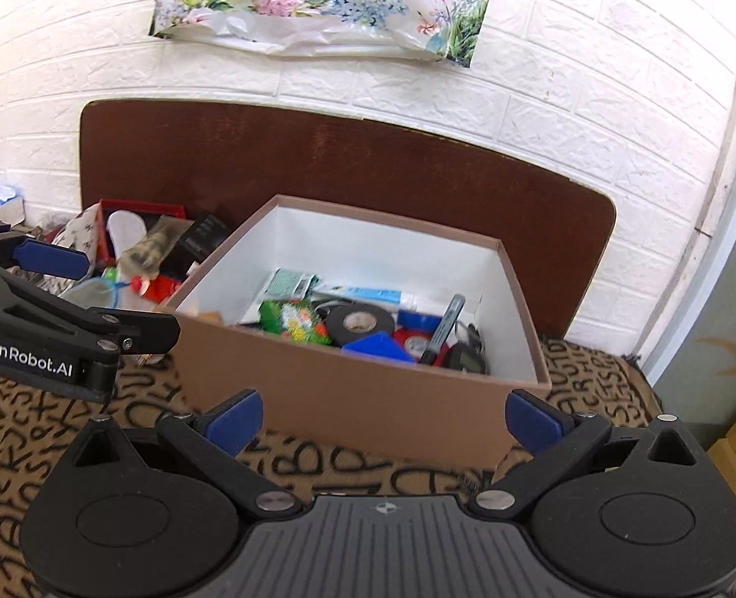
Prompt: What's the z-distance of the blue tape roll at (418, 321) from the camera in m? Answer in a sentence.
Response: The z-distance from the camera to the blue tape roll at (418, 321) is 0.440m.

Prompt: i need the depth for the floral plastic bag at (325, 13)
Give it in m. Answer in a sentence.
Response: The range from the camera to the floral plastic bag at (325, 13) is 0.356m.

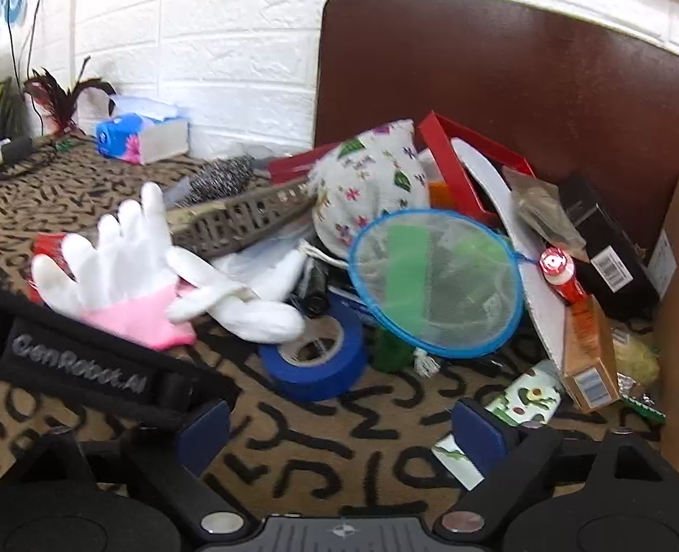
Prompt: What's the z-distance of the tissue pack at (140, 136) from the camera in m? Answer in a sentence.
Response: The z-distance from the camera to the tissue pack at (140, 136) is 0.536m.

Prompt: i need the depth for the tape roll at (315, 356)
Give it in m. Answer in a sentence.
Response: The range from the camera to the tape roll at (315, 356) is 0.217m.

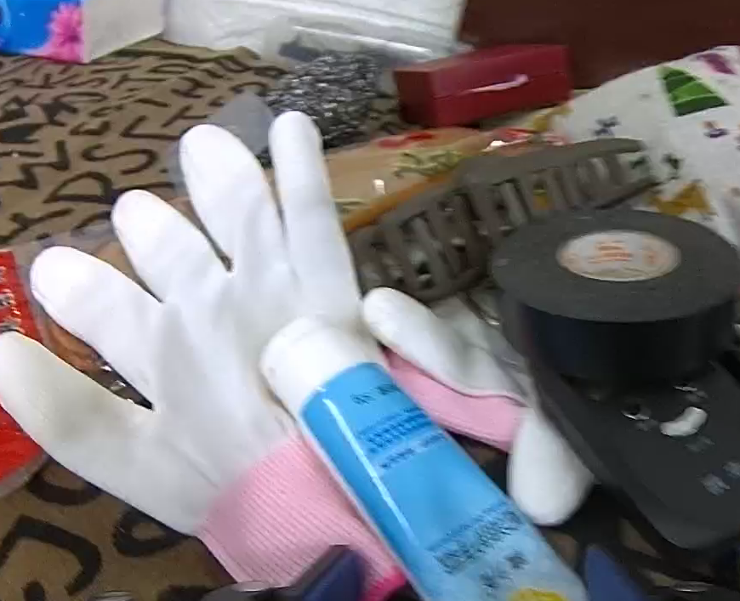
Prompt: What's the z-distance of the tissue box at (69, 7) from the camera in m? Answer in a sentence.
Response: The z-distance from the camera to the tissue box at (69, 7) is 0.394m.

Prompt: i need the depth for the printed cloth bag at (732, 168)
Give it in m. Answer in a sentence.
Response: The range from the camera to the printed cloth bag at (732, 168) is 0.198m.

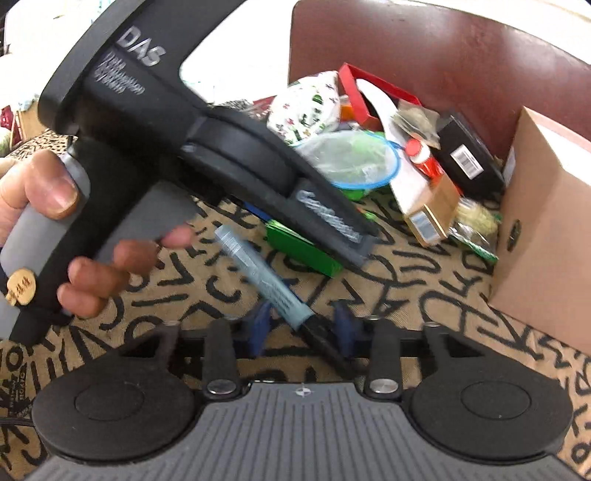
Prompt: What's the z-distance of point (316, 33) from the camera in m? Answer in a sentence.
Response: The z-distance from the camera to point (316, 33) is 0.393m.

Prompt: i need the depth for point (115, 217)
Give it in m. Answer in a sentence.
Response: The range from the camera to point (115, 217) is 0.091m.

